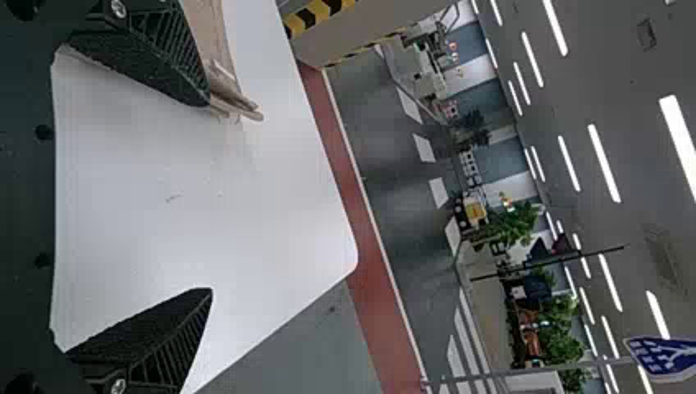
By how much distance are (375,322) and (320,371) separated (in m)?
0.85

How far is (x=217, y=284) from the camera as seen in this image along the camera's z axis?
29.5cm

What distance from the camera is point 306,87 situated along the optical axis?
2.74 meters

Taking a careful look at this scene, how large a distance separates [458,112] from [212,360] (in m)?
15.03

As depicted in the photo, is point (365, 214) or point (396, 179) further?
point (396, 179)

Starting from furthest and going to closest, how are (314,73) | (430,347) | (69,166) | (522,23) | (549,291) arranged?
(549,291) > (522,23) > (430,347) > (314,73) > (69,166)

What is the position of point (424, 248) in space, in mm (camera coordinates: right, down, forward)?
(932, 699, 4685)

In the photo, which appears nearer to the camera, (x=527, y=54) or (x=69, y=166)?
(x=69, y=166)

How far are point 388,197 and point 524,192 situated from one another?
12.43 m

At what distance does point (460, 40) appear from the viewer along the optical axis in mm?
12561

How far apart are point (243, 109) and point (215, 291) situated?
0.18 meters

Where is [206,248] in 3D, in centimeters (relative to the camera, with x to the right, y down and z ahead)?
(-12.3, 4.4, 29.6)

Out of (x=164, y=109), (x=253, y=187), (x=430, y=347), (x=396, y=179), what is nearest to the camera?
(x=164, y=109)

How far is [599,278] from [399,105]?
20.909ft

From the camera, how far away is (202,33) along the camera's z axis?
0.35 m

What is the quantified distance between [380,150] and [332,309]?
97.47 inches

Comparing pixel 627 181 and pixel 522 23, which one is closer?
pixel 627 181

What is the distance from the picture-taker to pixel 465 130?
1447.2cm

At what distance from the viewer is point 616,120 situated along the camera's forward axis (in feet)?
15.08

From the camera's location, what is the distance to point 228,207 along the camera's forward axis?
1.106 ft

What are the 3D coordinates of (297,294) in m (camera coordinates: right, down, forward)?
(-0.061, 0.109, 0.390)

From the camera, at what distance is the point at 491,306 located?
884.1 centimetres

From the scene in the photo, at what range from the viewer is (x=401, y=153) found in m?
5.28
